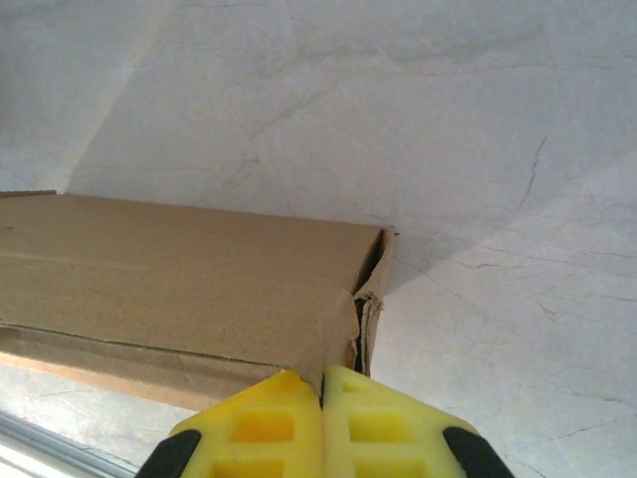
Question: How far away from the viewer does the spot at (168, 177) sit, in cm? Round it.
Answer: ~31 cm

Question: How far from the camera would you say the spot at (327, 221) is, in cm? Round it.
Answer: ~28 cm

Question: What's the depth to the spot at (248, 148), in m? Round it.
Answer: ~0.29 m

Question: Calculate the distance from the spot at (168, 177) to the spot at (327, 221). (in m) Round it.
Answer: ~0.13 m

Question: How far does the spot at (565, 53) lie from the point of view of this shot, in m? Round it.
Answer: ~0.24 m

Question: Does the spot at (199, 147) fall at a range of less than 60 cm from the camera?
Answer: yep

